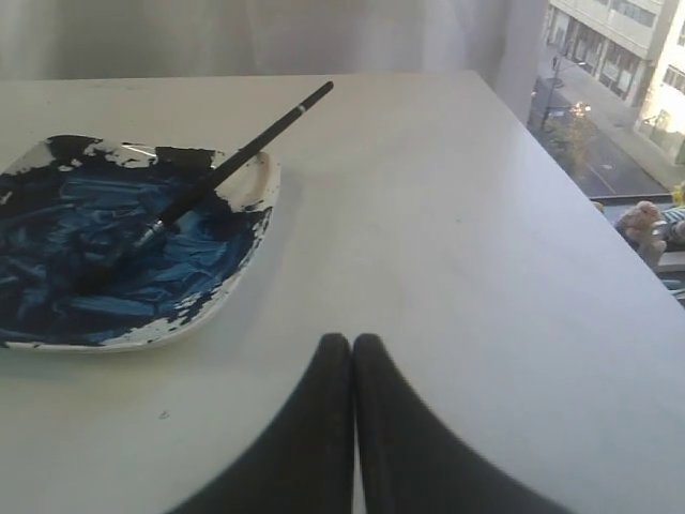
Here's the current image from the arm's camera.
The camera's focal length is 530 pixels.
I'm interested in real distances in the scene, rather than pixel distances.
- Euclidean distance the point at <67, 187> to the point at <345, 90>: 34.2 centimetres
- the point at <659, 185> observed depth: 193.5 centimetres
- camera-to-point at <424, 289> distance: 36.2 centimetres
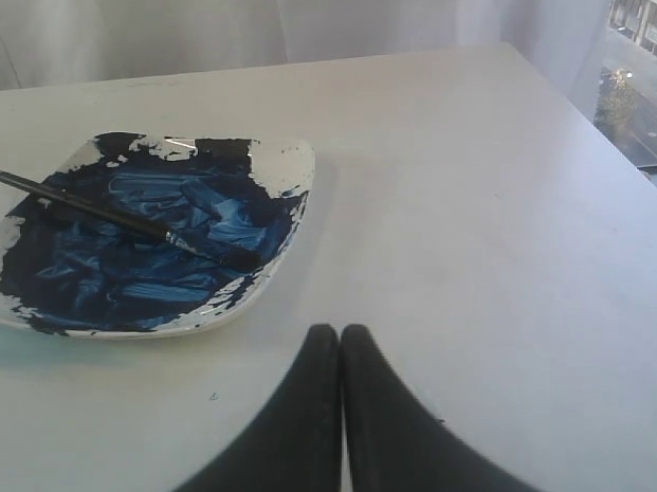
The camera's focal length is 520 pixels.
- Euclidean distance the point at <230, 487> to the point at <583, 153>: 46.8 centimetres
- the point at <583, 153> observed depth: 45.4 centimetres
- camera-to-point at <230, 487> distance: 6.4 centimetres
